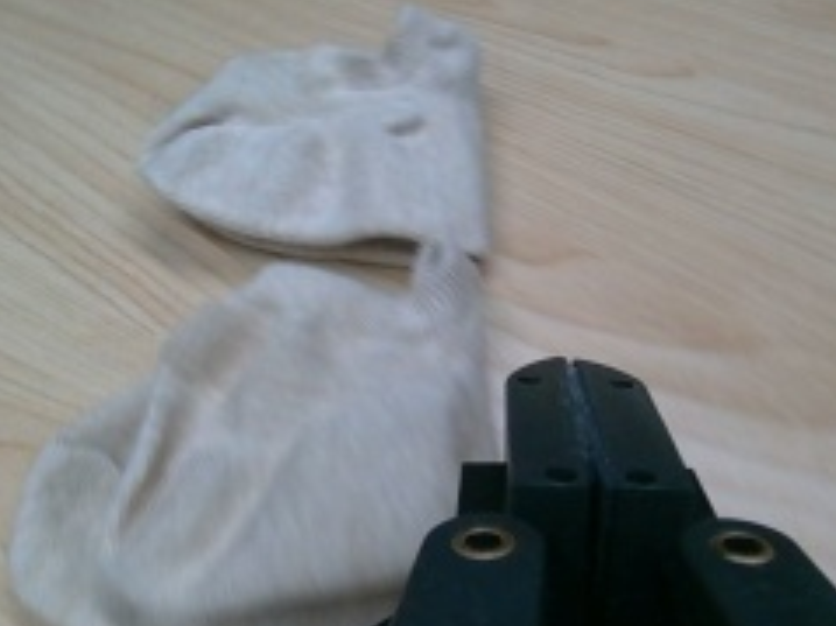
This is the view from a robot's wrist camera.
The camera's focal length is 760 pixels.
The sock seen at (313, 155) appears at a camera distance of 0.19 metres.
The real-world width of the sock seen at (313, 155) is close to 0.09 metres.
